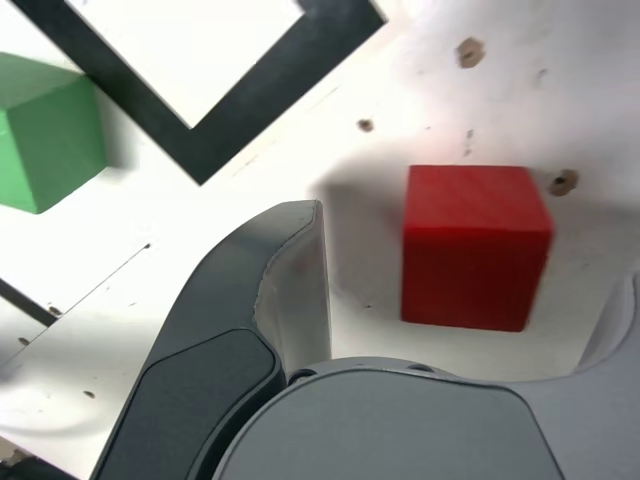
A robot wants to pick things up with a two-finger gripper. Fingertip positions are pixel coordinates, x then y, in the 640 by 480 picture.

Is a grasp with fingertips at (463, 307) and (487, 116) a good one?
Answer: Yes

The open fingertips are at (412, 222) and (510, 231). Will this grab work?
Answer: No

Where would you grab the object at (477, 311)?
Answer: [[372, 223], [557, 231]]

